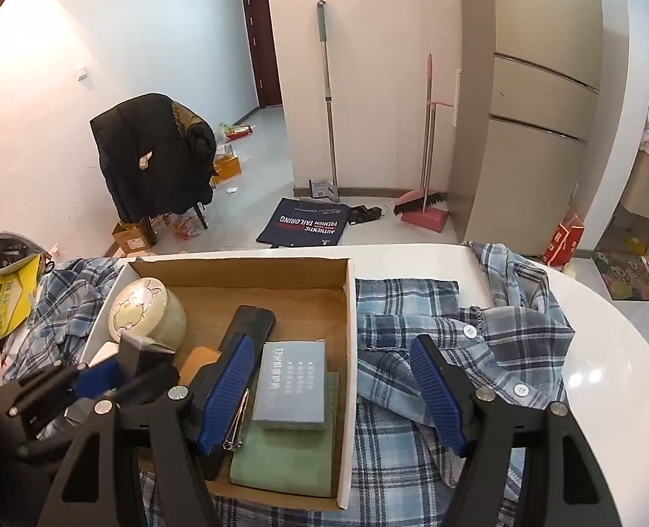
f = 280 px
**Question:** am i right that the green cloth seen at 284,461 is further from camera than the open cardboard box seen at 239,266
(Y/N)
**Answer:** N

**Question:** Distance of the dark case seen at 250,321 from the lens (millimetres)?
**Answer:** 223 mm

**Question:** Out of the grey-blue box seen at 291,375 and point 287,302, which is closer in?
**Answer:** the grey-blue box seen at 291,375

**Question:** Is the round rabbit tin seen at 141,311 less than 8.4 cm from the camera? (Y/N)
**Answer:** N

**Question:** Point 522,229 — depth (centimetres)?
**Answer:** 110.2 cm

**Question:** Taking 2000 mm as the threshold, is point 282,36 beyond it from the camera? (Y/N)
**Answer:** N

